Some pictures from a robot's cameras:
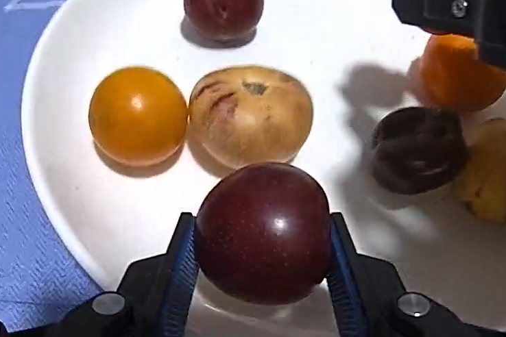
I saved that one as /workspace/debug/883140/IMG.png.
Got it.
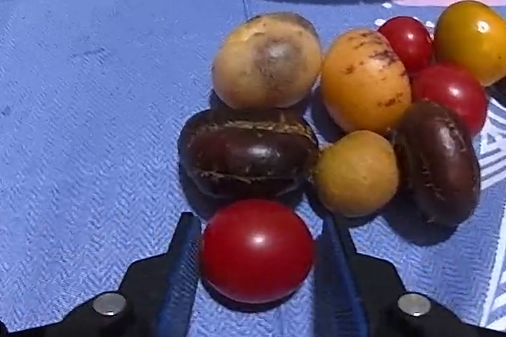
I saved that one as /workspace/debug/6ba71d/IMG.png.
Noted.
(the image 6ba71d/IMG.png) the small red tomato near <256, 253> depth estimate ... 0.104 m
